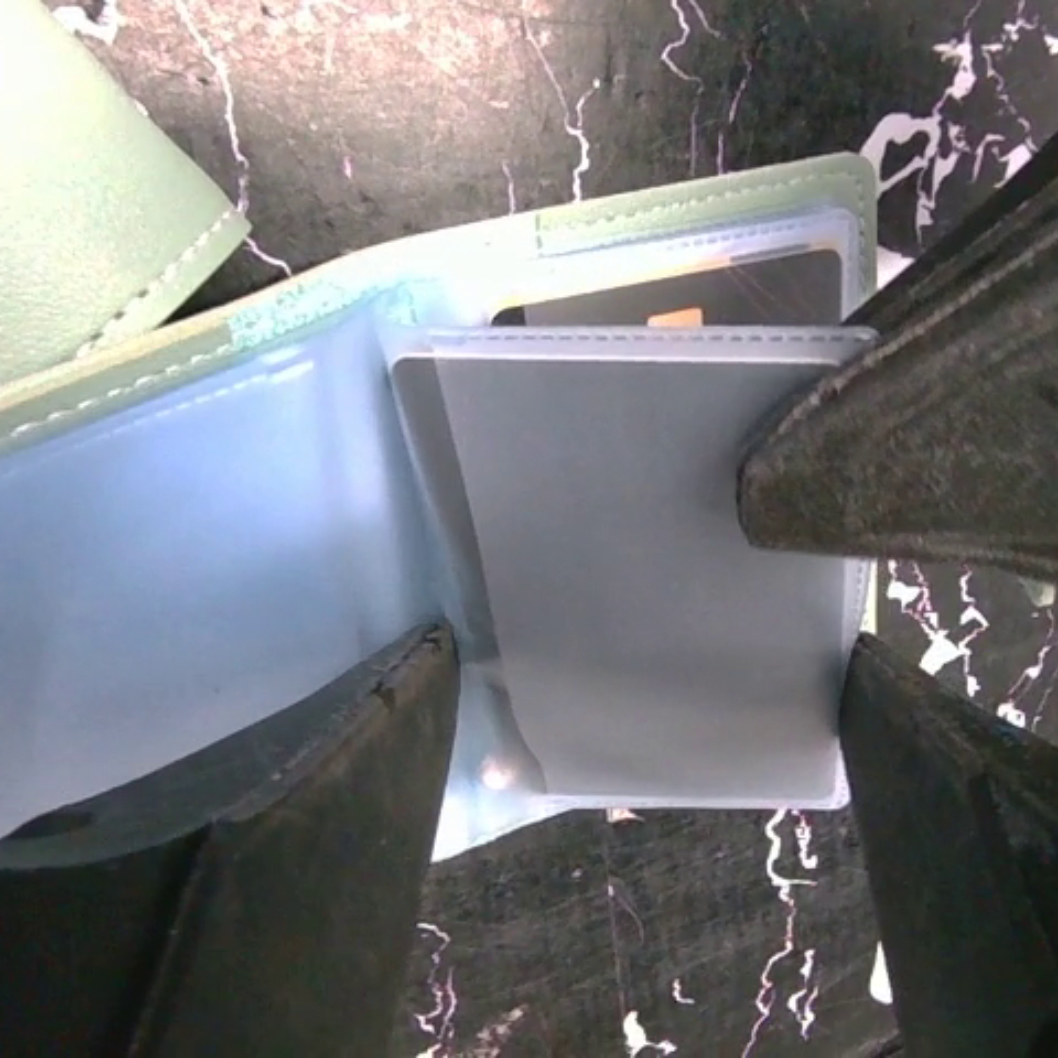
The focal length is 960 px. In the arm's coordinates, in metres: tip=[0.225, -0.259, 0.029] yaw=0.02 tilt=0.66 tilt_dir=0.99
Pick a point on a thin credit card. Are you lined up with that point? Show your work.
Thin credit card: at (781, 292)
Spot straight below the gripper: (642, 651)
Offset right in the image ≈ 0.021 m
Offset up in the image ≈ 0.055 m
Image right, in the arm's axes = (cos(yaw), sin(yaw)) = (cos(0.02), sin(0.02)) = (1.000, 0.020)
Image up, in the arm's axes = (-sin(yaw), cos(yaw)) = (-0.020, 1.000)
Move = offset right × image right + offset up × image up = 0.021 × (1.000, 0.020) + 0.055 × (-0.020, 1.000) = (0.020, 0.055) m
Target = tip + move = (0.225, -0.259) + (0.020, 0.055) = (0.245, -0.204) m
Length of the move = √(0.020² + 0.055²) = 0.059 m
Lined up (within 0.02 m)? 0.059 ≥ 0.02, so no
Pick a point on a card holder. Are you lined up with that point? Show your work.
Card holder: at (93, 563)
Spot straight below the gripper: (642, 651)
Offset right in the image ≈ -0.069 m
Offset up in the image ≈ 0.031 m
Image right, in the arm's axes = (cos(yaw), sin(yaw)) = (cos(0.02), sin(0.02)) = (1.000, 0.020)
Image up, in the arm's axes = (-sin(yaw), cos(yaw)) = (-0.020, 1.000)
Move = offset right × image right + offset up × image up = -0.069 × (1.000, 0.020) + 0.031 × (-0.020, 1.000) = (-0.070, 0.030) m
Target = tip + move = (0.225, -0.259) + (-0.070, 0.030) = (0.155, -0.229) m
Length of the move = √((-0.070)² + 0.030²) = 0.076 m
Lined up (within 0.02 m)? 0.076 ≥ 0.02, so no
